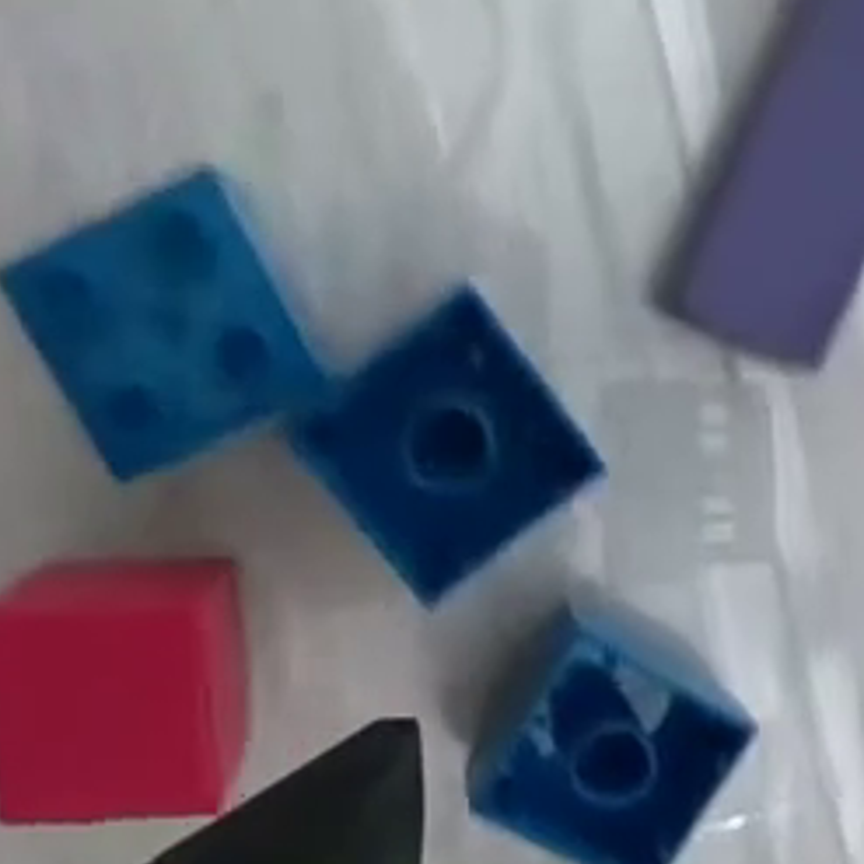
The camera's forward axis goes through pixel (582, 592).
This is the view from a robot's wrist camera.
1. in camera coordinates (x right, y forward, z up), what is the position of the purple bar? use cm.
[2.8, 17.0, 4.7]
